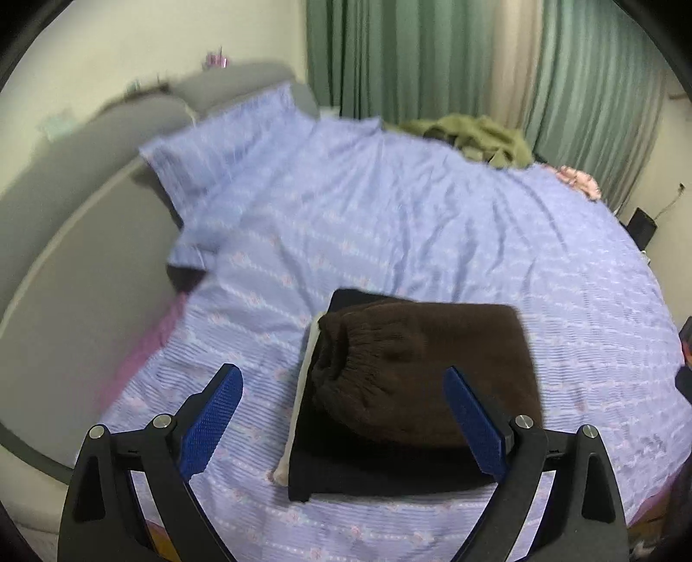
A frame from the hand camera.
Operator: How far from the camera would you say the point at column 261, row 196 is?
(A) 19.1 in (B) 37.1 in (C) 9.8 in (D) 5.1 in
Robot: A
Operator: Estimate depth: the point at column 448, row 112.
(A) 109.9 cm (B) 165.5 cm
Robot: B
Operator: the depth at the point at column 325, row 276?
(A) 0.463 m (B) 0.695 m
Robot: A
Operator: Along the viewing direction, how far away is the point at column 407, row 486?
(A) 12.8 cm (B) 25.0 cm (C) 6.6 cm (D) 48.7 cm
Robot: B
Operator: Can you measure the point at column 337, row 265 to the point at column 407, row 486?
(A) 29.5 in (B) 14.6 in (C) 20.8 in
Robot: B
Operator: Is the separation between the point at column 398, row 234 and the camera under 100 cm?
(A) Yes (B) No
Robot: A
